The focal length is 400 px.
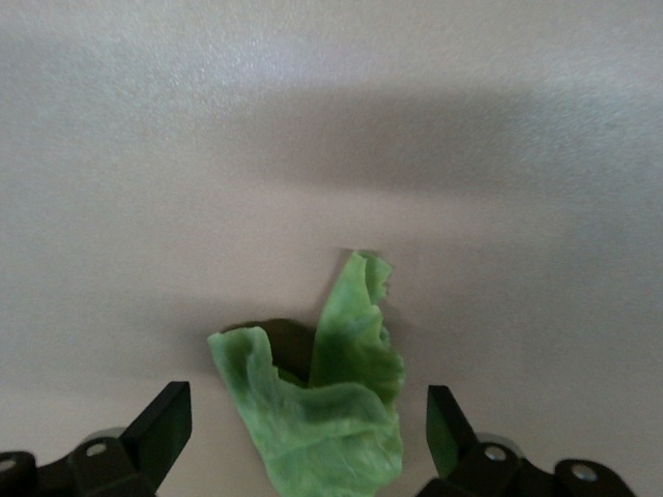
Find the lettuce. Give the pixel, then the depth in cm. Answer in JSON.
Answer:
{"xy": [320, 403], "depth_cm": 14.0}

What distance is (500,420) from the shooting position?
17.2 centimetres

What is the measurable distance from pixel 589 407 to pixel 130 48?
0.726 feet

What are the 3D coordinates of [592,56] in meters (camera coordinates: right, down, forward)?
(0.081, -0.062, 0.125)

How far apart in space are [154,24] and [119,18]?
0.01 metres

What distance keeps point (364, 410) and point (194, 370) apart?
7.3cm

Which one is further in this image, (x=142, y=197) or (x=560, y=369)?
(x=560, y=369)

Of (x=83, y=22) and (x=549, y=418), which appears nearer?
(x=83, y=22)

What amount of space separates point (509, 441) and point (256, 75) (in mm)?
179

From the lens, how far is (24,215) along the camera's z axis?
145 mm

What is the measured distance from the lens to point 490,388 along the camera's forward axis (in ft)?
0.55

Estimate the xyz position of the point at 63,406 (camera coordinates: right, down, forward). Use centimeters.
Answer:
(-11.8, 6.7, 17.3)

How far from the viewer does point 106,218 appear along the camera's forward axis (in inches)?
5.71

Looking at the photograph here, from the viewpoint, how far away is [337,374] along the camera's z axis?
150 mm

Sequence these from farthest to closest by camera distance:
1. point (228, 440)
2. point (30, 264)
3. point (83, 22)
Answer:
point (228, 440) → point (30, 264) → point (83, 22)

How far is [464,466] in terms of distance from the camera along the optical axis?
0.329 ft

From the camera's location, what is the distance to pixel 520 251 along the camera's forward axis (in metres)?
0.15

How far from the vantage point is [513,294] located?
6.00 inches
